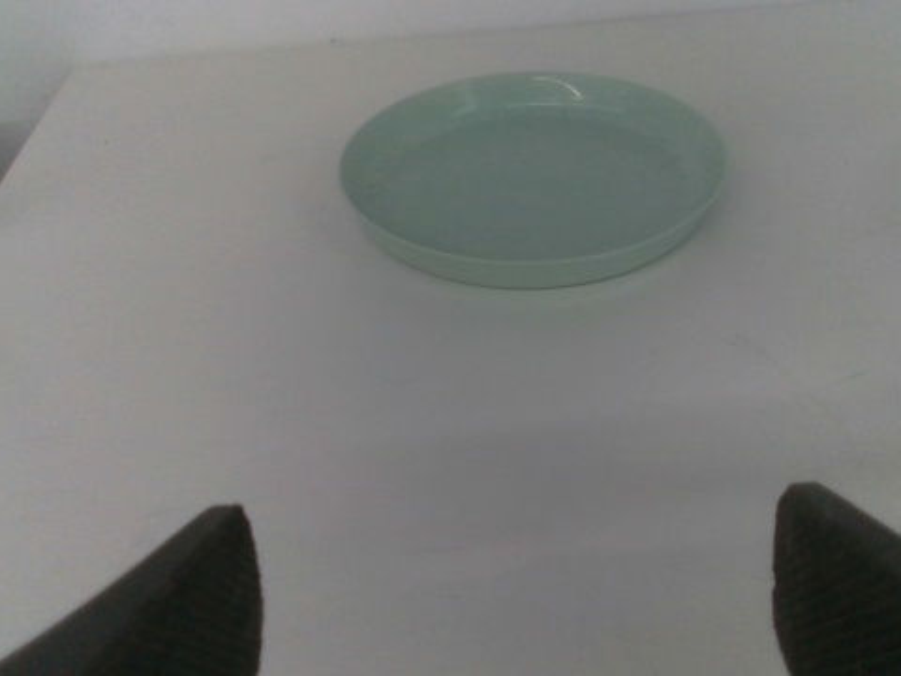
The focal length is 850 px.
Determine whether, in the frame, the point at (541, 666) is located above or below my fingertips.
Below.
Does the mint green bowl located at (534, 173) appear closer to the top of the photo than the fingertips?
Yes.
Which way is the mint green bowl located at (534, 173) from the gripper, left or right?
Right.
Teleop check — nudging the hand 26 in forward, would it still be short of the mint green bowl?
No.
